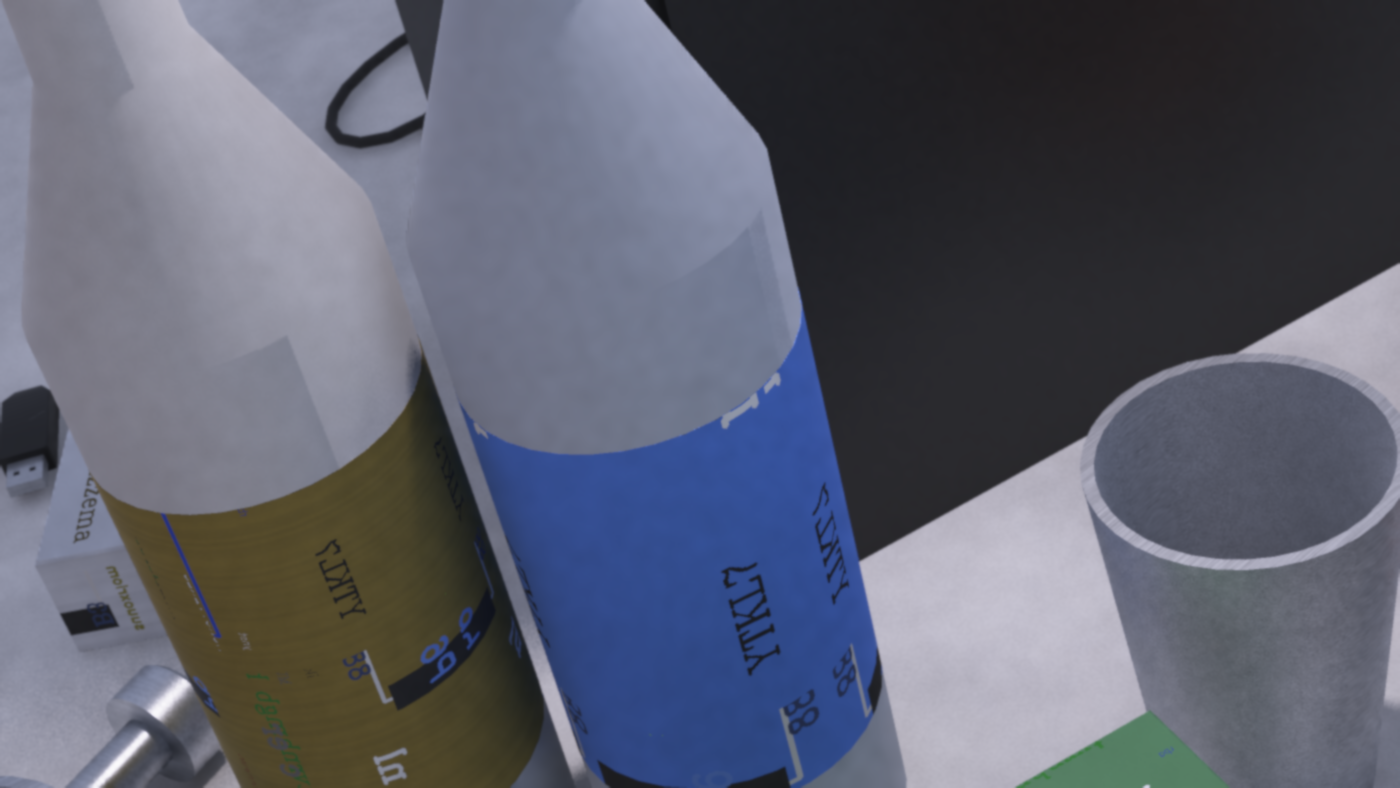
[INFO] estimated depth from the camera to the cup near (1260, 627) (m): 0.50
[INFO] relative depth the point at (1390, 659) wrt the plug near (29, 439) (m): -0.17
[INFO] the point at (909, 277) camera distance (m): 0.62
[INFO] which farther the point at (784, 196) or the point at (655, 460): point at (784, 196)
